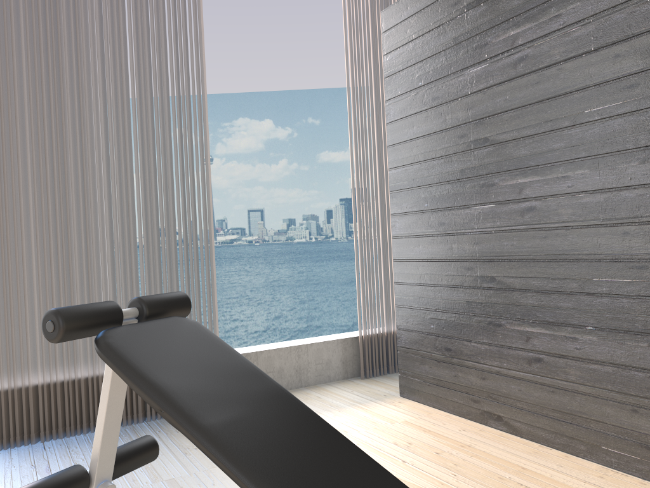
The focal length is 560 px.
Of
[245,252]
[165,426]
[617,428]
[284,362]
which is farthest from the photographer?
[245,252]

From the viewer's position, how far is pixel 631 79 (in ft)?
6.30

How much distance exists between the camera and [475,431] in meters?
2.51

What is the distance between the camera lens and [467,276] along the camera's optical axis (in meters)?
2.64

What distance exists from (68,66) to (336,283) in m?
29.8

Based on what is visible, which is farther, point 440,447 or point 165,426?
point 165,426

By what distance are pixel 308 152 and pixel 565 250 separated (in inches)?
1208

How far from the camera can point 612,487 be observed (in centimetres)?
190

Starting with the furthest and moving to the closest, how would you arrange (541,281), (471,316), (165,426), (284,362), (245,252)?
(245,252) → (284,362) → (165,426) → (471,316) → (541,281)

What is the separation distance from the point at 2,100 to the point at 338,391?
7.56 ft

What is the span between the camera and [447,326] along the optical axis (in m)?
2.77

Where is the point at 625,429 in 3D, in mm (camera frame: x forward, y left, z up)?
(1994, -1065, -656)

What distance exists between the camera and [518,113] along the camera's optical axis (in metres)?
2.34

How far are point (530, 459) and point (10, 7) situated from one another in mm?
3014

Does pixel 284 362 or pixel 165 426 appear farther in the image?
pixel 284 362

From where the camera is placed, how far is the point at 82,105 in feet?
9.11

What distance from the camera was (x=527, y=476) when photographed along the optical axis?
2.01 m

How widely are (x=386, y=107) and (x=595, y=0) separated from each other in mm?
1269

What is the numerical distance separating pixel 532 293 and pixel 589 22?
105cm

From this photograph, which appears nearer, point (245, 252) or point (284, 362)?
point (284, 362)

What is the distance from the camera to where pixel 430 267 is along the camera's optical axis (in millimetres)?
2864

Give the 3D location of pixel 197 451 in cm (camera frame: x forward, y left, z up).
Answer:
(243, 55, -90)

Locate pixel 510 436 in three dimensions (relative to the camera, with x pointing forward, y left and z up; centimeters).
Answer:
(243, -80, -83)
